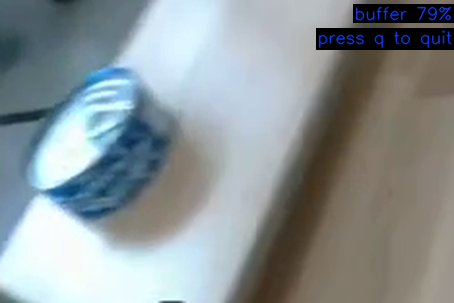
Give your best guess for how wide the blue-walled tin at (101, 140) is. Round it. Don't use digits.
Eight centimetres

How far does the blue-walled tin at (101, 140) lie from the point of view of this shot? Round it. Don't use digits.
Thirty-three centimetres

